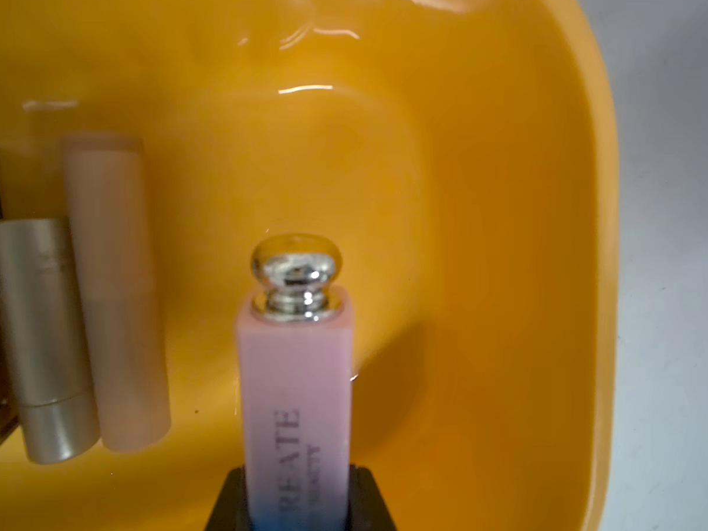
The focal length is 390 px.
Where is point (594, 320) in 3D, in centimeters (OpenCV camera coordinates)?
(5.3, 1.2, 9.4)

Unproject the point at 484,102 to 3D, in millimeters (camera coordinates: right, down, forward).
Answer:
(30, -36, 97)

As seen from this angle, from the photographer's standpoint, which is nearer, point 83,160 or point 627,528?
point 83,160

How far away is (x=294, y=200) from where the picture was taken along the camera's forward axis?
12.7 centimetres

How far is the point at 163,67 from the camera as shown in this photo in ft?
0.34

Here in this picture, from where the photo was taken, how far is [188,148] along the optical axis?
0.374 feet

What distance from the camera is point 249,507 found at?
0.242 ft

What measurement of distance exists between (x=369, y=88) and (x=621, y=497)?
21.1 centimetres

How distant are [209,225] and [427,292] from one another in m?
0.08

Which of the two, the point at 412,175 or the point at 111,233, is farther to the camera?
the point at 412,175

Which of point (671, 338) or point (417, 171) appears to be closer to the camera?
point (417, 171)

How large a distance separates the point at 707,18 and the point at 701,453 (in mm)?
184

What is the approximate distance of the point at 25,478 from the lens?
4.76 inches

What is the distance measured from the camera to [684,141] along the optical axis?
6.81 inches

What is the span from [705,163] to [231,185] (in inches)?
7.59

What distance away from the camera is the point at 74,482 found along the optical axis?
126 millimetres

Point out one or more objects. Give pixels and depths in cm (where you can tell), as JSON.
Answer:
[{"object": "pink lipstick", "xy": [294, 367], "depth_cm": 6.5}, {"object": "storage box", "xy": [525, 221]}]

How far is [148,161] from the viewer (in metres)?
0.11
